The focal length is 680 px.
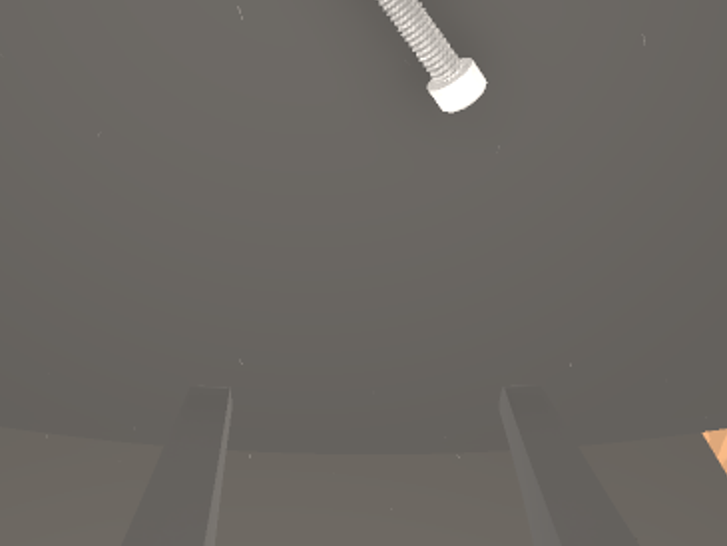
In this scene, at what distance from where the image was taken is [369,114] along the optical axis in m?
0.319

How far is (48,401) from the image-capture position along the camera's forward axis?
1.319ft

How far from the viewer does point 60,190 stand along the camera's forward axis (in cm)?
32.7

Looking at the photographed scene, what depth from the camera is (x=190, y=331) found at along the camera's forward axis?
37.8cm

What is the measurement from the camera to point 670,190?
1.161ft

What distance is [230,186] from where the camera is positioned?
333 millimetres

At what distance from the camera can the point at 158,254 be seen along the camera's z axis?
350 mm

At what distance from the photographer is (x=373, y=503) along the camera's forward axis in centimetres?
56.7
